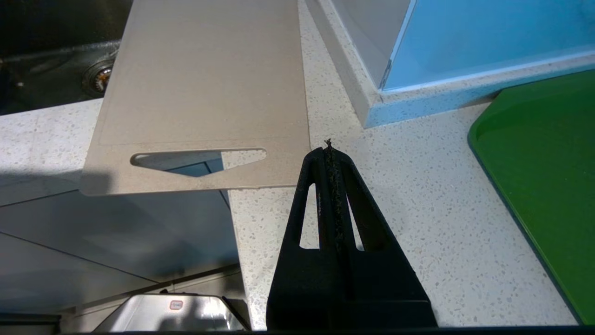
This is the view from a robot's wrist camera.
Prompt: How far does the point at 254,179 lie from the point of view of this shot? (Unit: mm)
Response: 331

Prompt: Based on this photo, what's the distance between the point at 545,314 and the point at 443,200? (Unit: mm)
Response: 135

Prompt: Distance between the point at 254,179 and the point at 526,56 please
(Unit: mm)
Response: 355

